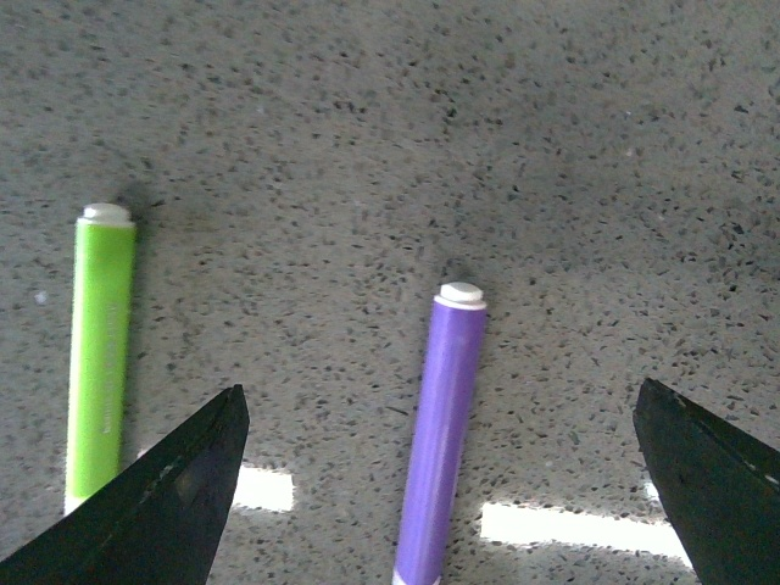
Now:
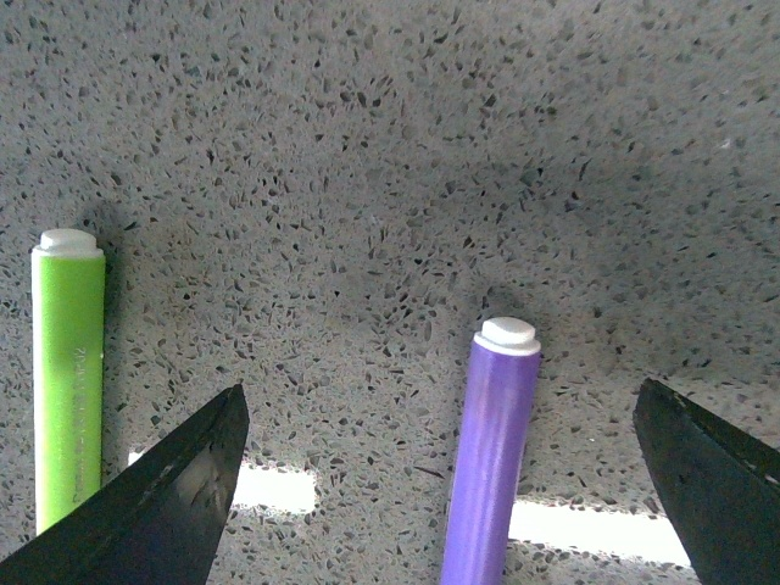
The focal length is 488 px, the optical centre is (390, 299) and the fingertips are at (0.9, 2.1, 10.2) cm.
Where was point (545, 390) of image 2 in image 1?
[491, 343]
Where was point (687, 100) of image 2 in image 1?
[601, 118]
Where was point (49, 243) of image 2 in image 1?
[92, 213]
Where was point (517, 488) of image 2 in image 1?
[467, 421]
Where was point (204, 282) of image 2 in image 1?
[217, 251]
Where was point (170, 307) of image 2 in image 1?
[187, 271]
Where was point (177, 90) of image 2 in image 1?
[201, 94]
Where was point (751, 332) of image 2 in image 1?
[648, 298]
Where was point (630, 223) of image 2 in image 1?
[558, 211]
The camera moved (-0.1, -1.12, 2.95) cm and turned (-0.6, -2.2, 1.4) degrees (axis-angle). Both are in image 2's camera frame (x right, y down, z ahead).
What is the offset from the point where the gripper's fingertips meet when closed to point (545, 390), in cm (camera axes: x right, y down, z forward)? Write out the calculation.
In image 1: (491, 343)
Lens distortion: small
Corrected for the turn = (491, 343) rotated by (0.6, 2.2, -1.4) degrees = (512, 335)
Disparity in y = 335 - 390 = -55 px
Pixels from centre = 335 - 299 = 36 px
Depth = (focal length × move down - pixels from centre × move ahead) / disparity = (488 × (-1.12) - 36 × 2.95) / (-55) = (-546.56 - 106.2) / (-55) = -652.76 / (-55) = 11.9 cm
Right of the camera = (x - centre x) × depth / focal length = (545 - 390) × 11.9 / 488 = 3.8 cm
Down from the camera = (y - centre y) × depth / focal length = (390 - 299) × 11.9 / 488 = 2.2 cm
From the fingertips = (right, down, depth) - fingertips = (3.8, 2.2, 11.9) - (0.9, 2.1, 10.2) = (2.9, 0.1, 1.7) cm
Between the fingers? maybe
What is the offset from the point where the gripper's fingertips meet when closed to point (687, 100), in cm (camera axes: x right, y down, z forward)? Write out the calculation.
In image 1: (601, 118)
Lens distortion: small
Corrected for the turn = (601, 118) rotated by (0.6, 2.2, -1.4) degrees = (620, 103)
Disparity in x = 620 - 687 = -67 px
Pixels from centre = 620 - 390 = 230 px
Depth = (focal length × move right - pixels from centre × move ahead) / disparity = (488 × (-0.1) - 230 × 2.95) / (-67) = (-48.8 - 678.5) / (-67) = -727.3 / (-67) = 10.9 cm
Right of the camera = (x - centre x) × depth / focal length = (687 - 390) × 10.9 / 488 = 6.6 cm
Down from the camera = (y - centre y) × depth / focal length = (100 - 299) × 10.9 / 488 = -4.4 cm
From the fingertips = (right, down, depth) - fingertips = (6.6, -4.4, 10.9) - (0.9, 2.1, 10.2) = (5.7, -6.5, 0.7) cm
Between the fingers? no
